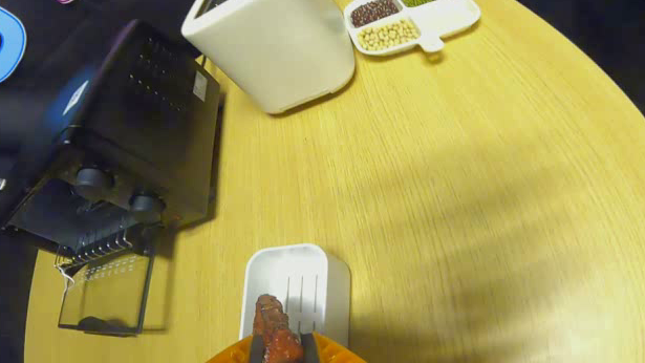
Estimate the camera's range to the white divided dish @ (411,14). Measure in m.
0.351
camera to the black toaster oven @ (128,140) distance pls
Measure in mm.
280
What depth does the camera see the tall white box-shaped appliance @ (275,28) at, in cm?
28.8
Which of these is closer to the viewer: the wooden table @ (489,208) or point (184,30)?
wooden table @ (489,208)
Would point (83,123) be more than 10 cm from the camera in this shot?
Yep
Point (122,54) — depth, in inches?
12.2
